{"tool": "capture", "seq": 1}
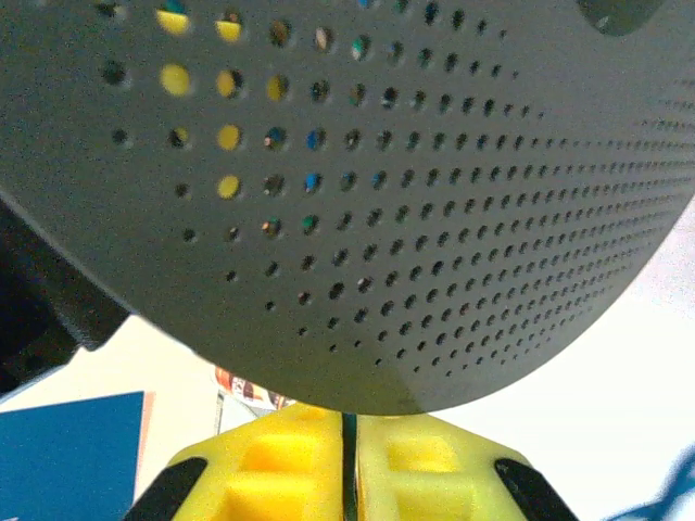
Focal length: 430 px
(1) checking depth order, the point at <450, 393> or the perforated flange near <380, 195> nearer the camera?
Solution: perforated flange near <380, 195>
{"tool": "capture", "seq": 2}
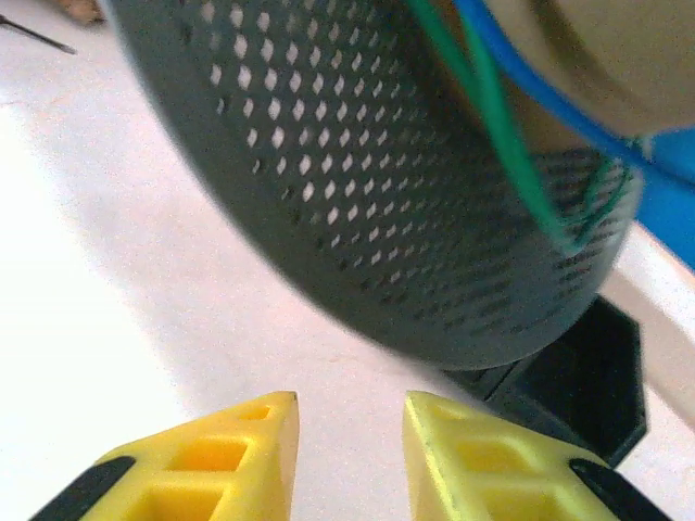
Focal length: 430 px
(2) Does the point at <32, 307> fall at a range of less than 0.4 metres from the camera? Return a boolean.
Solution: true
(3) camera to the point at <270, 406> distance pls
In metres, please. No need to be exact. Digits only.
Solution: 0.08
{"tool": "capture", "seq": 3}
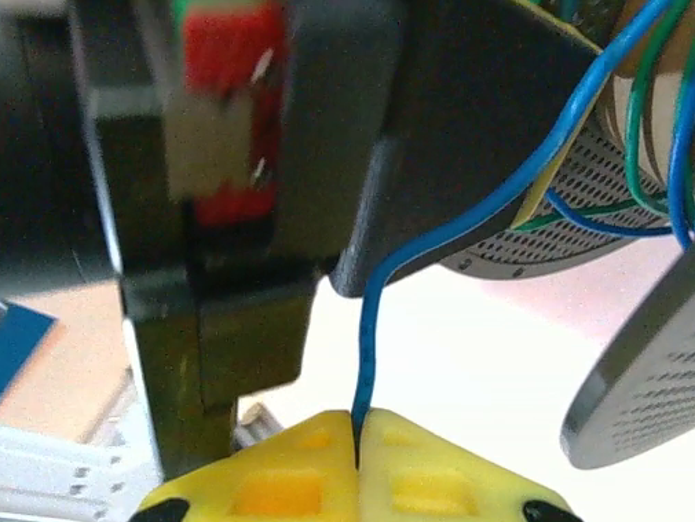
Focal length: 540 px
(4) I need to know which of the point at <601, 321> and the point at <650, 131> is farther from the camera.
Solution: point at <601, 321>
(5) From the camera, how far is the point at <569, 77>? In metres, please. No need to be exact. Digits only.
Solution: 0.08
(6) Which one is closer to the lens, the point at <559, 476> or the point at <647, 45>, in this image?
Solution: point at <647, 45>
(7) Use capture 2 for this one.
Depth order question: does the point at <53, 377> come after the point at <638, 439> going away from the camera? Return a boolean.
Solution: false
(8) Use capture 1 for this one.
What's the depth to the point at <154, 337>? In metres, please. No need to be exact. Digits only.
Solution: 0.64
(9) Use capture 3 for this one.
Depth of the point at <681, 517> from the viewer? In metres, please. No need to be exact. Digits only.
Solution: 0.33
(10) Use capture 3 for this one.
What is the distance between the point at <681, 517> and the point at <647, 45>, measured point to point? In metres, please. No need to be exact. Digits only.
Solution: 0.33
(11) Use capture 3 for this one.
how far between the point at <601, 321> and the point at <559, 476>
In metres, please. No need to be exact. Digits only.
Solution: 0.12
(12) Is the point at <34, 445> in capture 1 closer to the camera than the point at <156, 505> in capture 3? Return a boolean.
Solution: false
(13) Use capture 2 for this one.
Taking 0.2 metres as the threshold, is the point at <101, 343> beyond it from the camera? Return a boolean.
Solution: true
